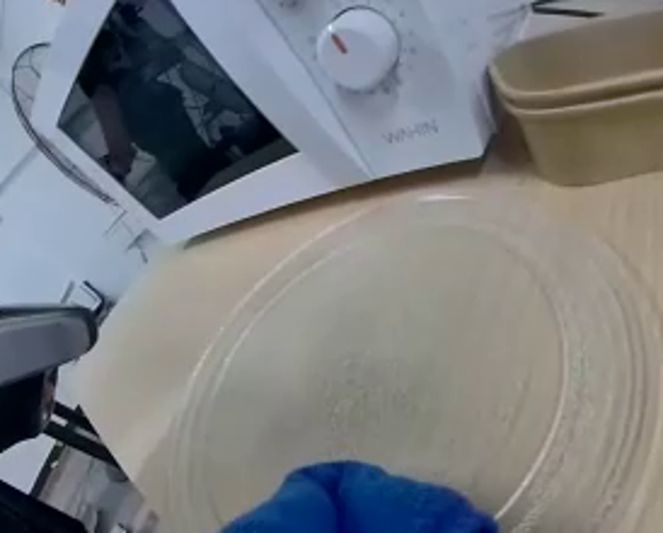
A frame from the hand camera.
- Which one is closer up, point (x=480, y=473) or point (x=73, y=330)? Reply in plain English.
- Point (x=480, y=473) sits closer.
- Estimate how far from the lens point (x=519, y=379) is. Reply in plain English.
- Point (x=519, y=379) sits about 12.3 cm away.
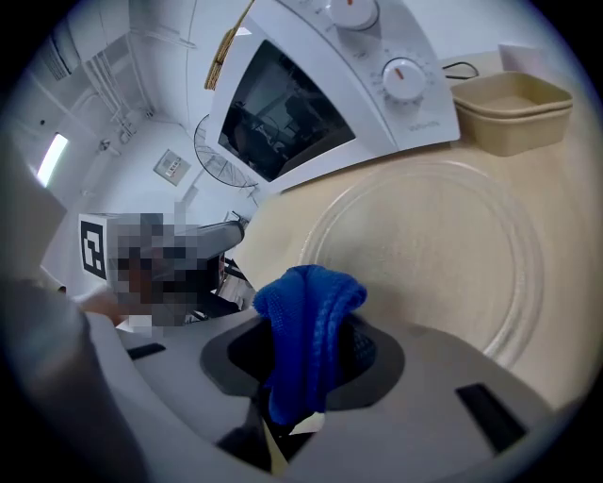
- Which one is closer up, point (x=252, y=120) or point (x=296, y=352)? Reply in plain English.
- Point (x=296, y=352) sits closer.
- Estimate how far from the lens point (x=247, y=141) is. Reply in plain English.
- Point (x=247, y=141) sits about 24.8 cm away.
